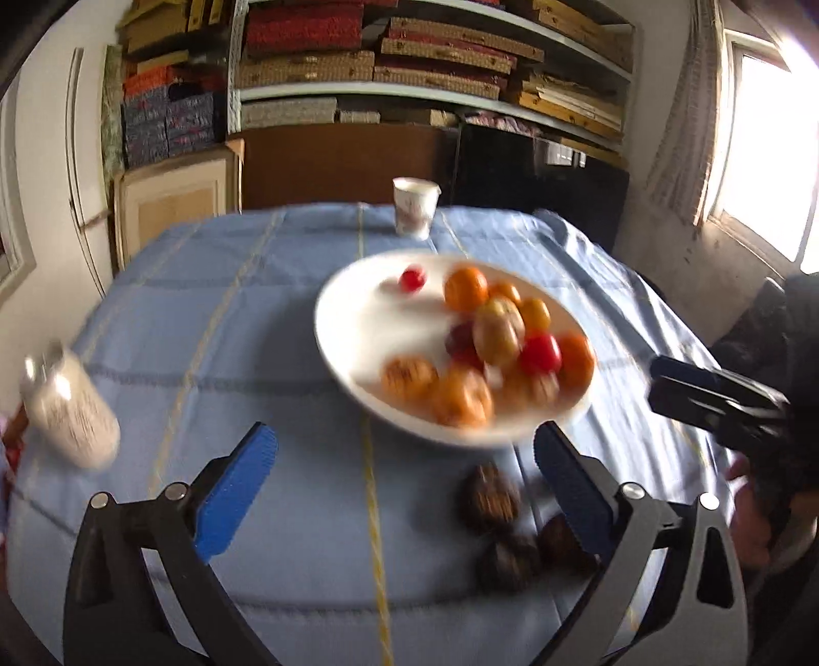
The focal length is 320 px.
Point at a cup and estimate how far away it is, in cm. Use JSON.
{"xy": [415, 208], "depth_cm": 45.1}
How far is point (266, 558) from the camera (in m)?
0.14
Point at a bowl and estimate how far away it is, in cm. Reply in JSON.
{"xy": [348, 313], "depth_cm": 29.0}
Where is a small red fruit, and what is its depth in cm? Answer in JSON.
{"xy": [412, 279], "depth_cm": 33.8}
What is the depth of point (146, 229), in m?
0.94
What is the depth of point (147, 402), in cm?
20.0
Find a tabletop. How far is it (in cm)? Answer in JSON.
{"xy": [231, 318], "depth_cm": 29.5}
